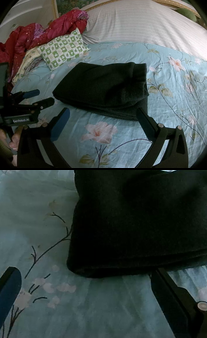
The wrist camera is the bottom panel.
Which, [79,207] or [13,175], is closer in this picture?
[79,207]

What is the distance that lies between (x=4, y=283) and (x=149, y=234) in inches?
5.32

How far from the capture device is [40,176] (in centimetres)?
29.0

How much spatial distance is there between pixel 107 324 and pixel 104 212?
0.369ft

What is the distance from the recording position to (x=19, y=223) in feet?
0.744

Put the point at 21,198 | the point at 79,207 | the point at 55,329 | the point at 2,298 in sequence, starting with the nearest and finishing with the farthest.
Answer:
the point at 2,298 → the point at 55,329 → the point at 79,207 → the point at 21,198

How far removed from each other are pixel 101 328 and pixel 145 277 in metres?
0.074

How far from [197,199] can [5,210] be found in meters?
0.270

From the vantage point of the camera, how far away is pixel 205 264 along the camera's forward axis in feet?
0.658

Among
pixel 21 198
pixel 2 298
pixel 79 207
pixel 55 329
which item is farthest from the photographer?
pixel 21 198

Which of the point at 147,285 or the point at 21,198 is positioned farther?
the point at 21,198

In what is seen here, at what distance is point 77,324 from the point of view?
6.33 inches

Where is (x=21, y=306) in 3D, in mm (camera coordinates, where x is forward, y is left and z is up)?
(164, 81, -57)

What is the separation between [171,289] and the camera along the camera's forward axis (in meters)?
0.091

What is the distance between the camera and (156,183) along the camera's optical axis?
203mm

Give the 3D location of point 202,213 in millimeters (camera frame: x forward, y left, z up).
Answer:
(184, -117, 42)

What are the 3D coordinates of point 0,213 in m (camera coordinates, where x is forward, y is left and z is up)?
(0.231, 0.154, 0.056)

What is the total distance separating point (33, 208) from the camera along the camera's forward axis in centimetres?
24.5

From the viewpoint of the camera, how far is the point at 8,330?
0.481 ft

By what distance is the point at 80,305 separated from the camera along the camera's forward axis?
0.173 m

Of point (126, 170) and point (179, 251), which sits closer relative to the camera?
point (179, 251)

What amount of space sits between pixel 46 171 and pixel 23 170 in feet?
0.162

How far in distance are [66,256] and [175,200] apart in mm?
144
